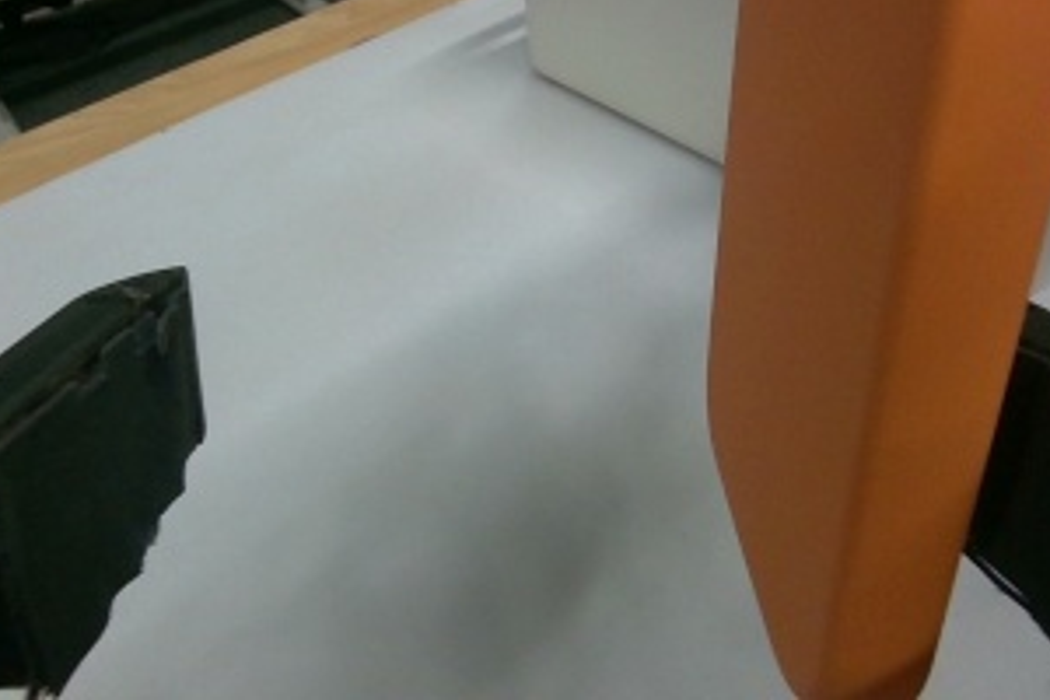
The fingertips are 13 centimeters off the table.
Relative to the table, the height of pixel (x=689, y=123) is 2 centimeters.
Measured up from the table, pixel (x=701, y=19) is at 7 centimeters.
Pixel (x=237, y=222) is 0 centimeters above the table.
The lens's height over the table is 22 centimeters.
